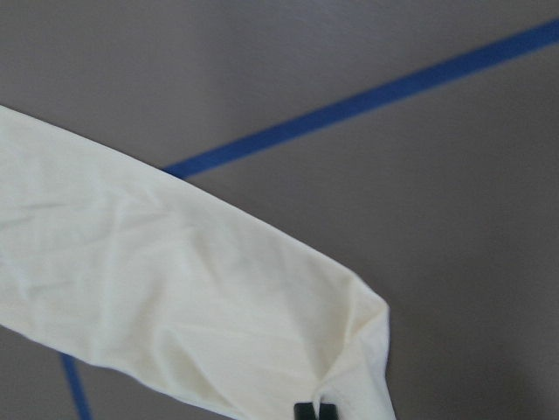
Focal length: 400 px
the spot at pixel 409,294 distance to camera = 0.22 metres
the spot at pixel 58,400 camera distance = 0.29 metres
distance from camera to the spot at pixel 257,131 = 0.24 metres
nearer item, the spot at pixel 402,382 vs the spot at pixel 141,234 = the spot at pixel 402,382
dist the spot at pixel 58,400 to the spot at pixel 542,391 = 0.31 metres
